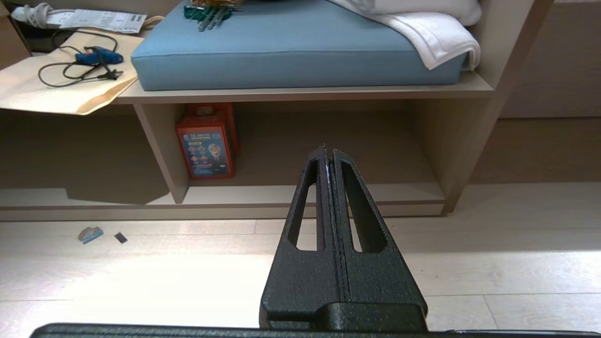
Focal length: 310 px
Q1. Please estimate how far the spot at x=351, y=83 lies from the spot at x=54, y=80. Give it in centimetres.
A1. 67.7 cm

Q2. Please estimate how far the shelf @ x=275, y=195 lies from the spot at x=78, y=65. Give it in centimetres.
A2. 60.1 cm

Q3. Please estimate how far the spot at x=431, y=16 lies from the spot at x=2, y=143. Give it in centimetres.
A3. 147.1 cm

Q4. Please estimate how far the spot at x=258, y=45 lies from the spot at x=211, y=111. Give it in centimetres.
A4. 33.5 cm

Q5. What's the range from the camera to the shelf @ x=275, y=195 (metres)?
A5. 0.913 m

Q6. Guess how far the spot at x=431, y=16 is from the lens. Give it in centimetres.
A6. 67.3 cm

